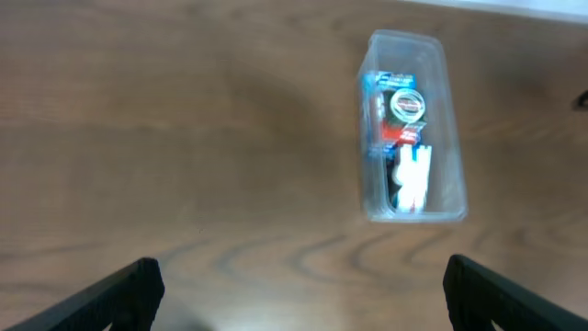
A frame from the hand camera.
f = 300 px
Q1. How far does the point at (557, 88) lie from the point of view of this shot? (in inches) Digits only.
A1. 27.3

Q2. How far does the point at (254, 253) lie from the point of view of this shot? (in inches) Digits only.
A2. 18.1

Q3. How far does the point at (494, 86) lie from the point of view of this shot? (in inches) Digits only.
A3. 26.0

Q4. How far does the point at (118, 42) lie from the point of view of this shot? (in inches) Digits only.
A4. 20.9

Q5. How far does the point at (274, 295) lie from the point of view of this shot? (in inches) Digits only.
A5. 17.6

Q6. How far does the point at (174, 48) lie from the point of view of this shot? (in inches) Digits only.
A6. 21.6

